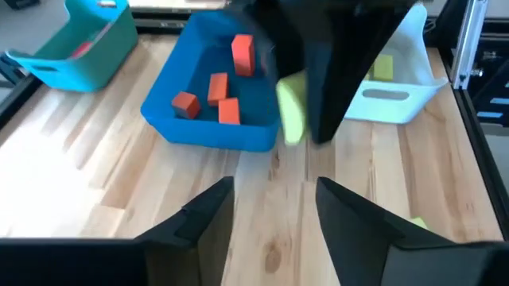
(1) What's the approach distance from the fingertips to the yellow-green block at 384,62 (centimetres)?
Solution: approximately 36.9 centimetres
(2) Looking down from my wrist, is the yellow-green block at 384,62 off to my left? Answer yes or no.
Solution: no
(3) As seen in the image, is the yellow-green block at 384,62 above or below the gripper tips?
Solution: above
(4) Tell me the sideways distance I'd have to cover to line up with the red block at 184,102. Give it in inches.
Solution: 4.7 inches left
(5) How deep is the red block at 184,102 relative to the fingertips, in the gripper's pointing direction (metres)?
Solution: approximately 0.292 metres
